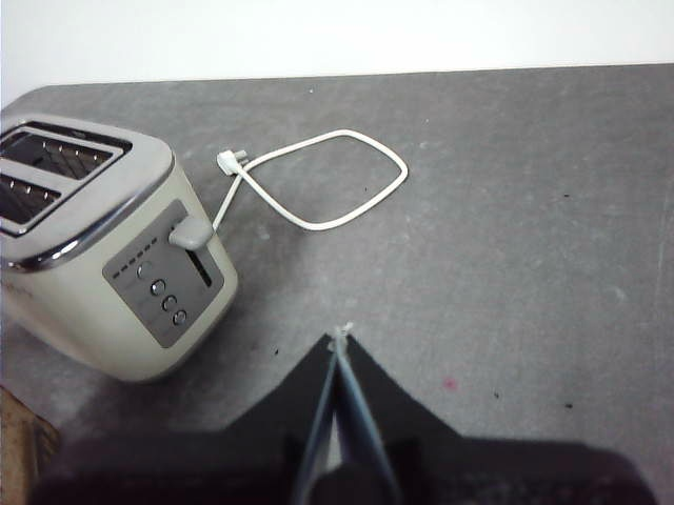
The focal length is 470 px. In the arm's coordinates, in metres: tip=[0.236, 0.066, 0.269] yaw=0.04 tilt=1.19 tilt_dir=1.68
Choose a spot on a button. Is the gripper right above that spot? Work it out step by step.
Button: pixel (158, 287)
Where the gripper would land: below the image
Offset right in the image ≈ -0.177 m
Offset up in the image ≈ 0.176 m
Image right, in the arm's axes = (cos(yaw), sin(yaw)) = (cos(0.04), sin(0.04)) = (0.999, 0.040)
Image up, in the arm's axes = (-sin(yaw), cos(yaw)) = (-0.040, 0.999)
Move = offset right · image right + offset up · image up = -0.177 · (0.999, 0.040) + 0.176 · (-0.040, 0.999) = (-0.184, 0.169) m
New position = tip + move = (0.236, 0.066) + (-0.184, 0.169) = (0.052, 0.235) m
Length of the move = √((-0.184)² + 0.169²) = 0.250 m
Lined up (within 0.02 m)? 0.250 ≥ 0.02, so no
